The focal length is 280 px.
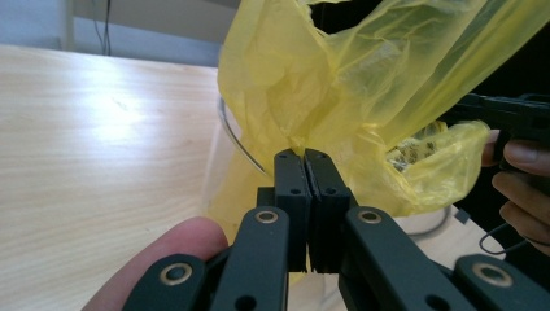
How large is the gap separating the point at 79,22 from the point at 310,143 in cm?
175.0

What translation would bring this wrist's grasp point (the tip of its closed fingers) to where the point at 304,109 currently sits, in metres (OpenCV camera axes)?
(0.003, -0.027, 0.006)

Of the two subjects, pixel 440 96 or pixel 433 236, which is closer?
pixel 440 96

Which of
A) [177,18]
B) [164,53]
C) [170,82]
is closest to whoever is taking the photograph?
[170,82]

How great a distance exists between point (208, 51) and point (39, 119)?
2241 mm

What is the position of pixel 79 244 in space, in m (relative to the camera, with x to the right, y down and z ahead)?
(-0.160, 0.073, 0.228)

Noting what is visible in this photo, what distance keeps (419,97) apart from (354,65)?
0.04m

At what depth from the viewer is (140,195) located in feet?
0.94

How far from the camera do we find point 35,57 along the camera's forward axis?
404 millimetres

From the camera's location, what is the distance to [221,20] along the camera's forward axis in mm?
1679

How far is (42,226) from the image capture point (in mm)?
228

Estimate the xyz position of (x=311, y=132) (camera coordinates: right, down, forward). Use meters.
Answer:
(0.016, -0.010, 0.124)

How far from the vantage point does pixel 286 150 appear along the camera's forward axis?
0.372 ft

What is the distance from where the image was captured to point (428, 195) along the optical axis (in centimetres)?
13.2

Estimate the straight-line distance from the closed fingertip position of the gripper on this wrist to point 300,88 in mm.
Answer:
36

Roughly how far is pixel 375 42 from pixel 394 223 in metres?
0.08

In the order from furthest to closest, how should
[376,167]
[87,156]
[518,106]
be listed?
[87,156]
[518,106]
[376,167]

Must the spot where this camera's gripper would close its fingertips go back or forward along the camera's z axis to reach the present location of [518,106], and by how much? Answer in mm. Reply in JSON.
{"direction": "forward", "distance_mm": 78}

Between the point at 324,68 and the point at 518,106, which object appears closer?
the point at 324,68

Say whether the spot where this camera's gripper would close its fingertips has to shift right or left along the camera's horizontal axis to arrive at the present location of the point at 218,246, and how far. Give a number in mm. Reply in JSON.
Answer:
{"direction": "left", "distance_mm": 25}

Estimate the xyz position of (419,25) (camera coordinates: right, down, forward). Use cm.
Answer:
(6.1, -5.5, 11.8)

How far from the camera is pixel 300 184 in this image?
85 mm

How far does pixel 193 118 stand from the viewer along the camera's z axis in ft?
1.42

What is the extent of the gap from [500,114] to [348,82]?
0.15 metres

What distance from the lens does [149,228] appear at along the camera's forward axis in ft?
0.86

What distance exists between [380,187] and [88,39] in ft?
5.90

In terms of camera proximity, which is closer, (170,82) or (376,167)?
(376,167)
